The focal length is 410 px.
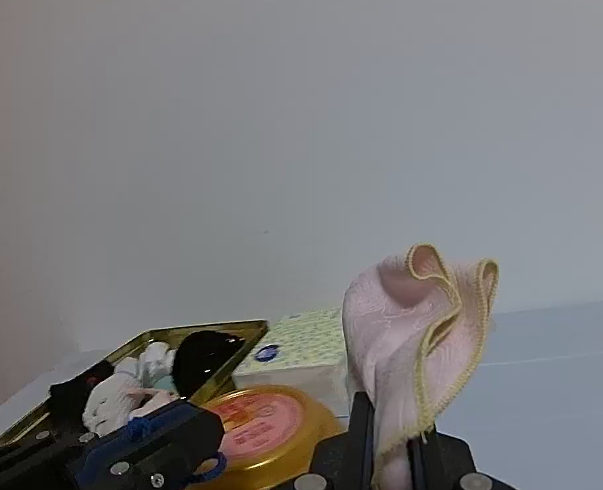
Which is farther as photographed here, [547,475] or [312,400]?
[312,400]

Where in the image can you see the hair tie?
[207, 469]

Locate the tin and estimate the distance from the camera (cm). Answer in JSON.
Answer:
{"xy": [217, 380], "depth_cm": 31.2}

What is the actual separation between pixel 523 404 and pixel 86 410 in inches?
14.16

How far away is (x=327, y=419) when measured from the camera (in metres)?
0.223

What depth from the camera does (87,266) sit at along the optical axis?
1.962ft

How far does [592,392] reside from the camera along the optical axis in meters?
0.227

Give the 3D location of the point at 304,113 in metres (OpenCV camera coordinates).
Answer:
(-0.001, -0.146, 0.436)

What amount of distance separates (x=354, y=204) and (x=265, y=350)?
0.192 meters

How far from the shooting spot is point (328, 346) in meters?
0.311

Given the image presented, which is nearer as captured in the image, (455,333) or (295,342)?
(455,333)

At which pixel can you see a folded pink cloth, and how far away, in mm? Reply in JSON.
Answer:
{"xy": [415, 334], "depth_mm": 105}

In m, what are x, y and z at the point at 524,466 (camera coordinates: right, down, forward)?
(0.127, 0.129, 0.185)

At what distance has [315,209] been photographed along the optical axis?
1.503 ft

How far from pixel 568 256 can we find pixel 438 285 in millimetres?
363

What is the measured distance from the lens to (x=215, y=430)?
13.5 cm

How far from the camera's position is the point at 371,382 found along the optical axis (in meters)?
0.105

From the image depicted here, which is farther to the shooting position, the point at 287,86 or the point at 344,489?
the point at 287,86

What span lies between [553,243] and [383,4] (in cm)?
32.1

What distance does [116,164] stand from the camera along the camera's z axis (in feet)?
1.753
